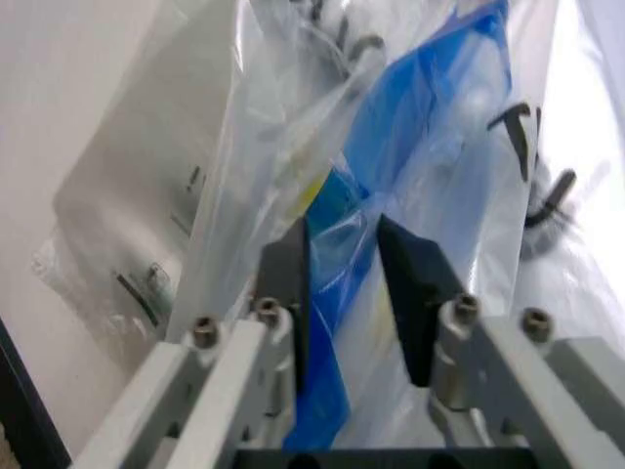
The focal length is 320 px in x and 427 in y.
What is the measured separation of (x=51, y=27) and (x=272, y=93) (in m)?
0.332

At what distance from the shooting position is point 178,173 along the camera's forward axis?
25.1 cm

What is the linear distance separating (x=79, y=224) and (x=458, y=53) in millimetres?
291

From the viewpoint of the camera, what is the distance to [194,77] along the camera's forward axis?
0.771 ft

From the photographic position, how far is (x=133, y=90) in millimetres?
328

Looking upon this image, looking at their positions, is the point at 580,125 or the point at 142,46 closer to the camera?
the point at 580,125

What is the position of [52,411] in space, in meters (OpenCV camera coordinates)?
(-0.281, 0.143, 0.340)

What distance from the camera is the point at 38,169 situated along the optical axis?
367mm

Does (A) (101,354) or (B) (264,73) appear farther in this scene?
(A) (101,354)

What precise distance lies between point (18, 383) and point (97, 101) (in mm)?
257

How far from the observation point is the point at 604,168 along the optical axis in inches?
5.91

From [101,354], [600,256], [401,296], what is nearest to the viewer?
[401,296]

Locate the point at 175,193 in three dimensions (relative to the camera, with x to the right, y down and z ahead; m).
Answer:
(-0.108, -0.025, 0.253)

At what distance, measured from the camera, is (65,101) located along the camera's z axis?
1.175ft

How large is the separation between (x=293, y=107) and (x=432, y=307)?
0.163 meters

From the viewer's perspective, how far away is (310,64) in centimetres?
22.7

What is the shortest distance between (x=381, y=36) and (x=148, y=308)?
0.231 metres

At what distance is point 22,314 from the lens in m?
0.363

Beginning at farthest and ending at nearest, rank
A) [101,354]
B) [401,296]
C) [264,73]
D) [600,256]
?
[101,354] > [264,73] > [600,256] > [401,296]

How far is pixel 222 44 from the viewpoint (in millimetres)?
231

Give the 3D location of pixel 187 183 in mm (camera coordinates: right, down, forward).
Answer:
(-97, -31, 251)
